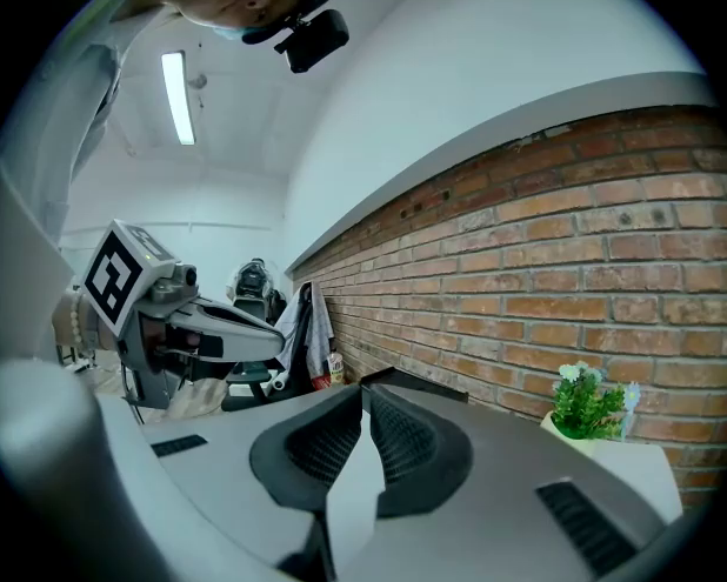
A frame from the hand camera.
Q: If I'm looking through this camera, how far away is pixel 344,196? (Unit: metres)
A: Maybe 0.822m.
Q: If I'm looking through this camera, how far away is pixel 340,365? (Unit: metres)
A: Maybe 0.960m.
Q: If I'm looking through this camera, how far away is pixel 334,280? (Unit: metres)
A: Maybe 1.248m.
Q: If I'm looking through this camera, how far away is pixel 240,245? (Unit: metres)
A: Maybe 2.364m.
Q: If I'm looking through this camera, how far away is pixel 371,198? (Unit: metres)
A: Maybe 0.655m.
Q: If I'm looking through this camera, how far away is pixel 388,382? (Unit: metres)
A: Maybe 0.450m.
